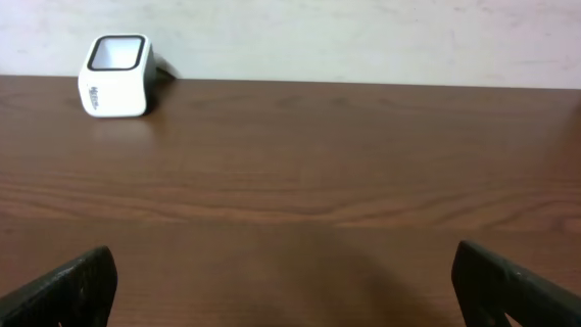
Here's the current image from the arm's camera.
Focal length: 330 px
For this photo, is the spot at pixel <547, 307> or the spot at pixel <215, 56> closer to the camera? -> spot at pixel <547, 307>
If you measured from the camera, would the spot at pixel <431, 54> or the spot at pixel <204, 275> be closer? -> spot at pixel <204, 275>
Tell me the distance from the viewpoint to the spot at pixel <347, 213>. Measure in cm. -> 32.4
What is the distance between the spot at pixel <347, 213> and the spot at pixel <431, 54>, measured point to point, in cm? -> 38.1
